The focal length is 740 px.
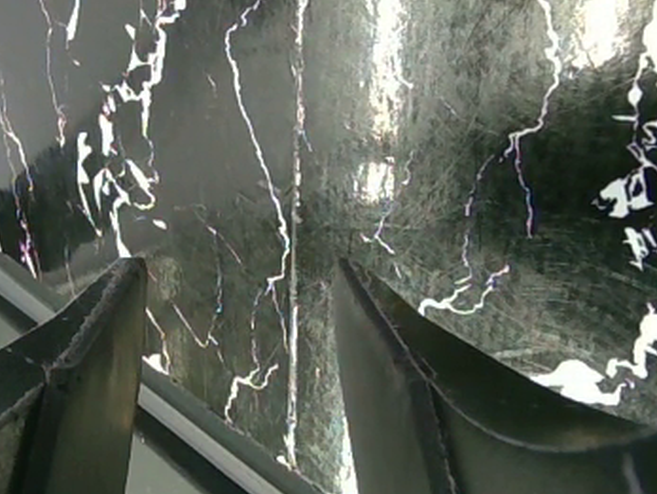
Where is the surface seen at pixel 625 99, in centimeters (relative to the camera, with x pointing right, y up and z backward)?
(4.9, 2.5, -12.6)

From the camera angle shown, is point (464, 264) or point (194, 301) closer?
point (464, 264)

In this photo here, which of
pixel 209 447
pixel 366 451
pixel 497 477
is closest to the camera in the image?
pixel 497 477

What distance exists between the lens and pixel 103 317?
0.361 feet

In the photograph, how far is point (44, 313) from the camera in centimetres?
33.2

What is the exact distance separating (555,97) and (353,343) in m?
0.056

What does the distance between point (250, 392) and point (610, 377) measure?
11.8cm

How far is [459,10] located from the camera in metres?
0.139

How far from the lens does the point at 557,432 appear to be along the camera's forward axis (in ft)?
0.233

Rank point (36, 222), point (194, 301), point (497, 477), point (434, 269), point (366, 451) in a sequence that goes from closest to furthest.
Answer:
point (497, 477) → point (366, 451) → point (434, 269) → point (194, 301) → point (36, 222)

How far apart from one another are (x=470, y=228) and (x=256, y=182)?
0.064 m

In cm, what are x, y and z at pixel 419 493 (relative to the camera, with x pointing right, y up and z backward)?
(1.0, -2.6, -8.4)

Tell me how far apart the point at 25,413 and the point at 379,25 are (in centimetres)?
10.8

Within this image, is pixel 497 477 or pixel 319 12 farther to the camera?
pixel 319 12

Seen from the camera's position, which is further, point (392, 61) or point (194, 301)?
point (194, 301)

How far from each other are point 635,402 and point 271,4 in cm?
11.2

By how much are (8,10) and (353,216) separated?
0.165m

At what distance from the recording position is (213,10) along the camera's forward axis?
18.2 cm

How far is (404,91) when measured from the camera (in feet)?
0.505

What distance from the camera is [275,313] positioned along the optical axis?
0.211 meters

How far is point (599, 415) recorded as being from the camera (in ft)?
0.261

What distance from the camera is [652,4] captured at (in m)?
0.118

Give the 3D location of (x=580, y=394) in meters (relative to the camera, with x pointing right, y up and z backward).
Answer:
(0.049, -0.029, -0.154)
